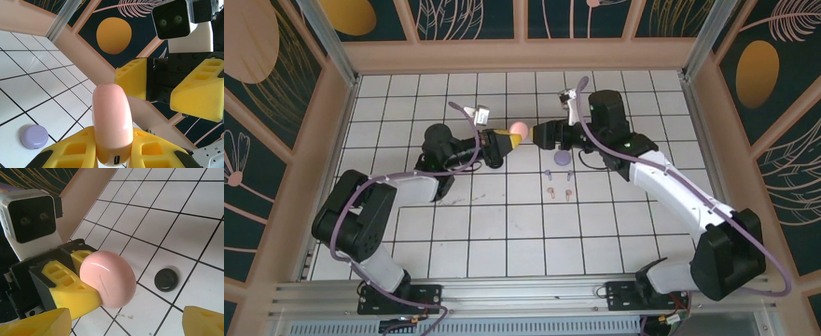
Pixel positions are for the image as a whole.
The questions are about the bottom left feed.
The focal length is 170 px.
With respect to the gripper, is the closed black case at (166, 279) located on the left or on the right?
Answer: right
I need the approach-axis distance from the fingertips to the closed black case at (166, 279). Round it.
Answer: 21 centimeters
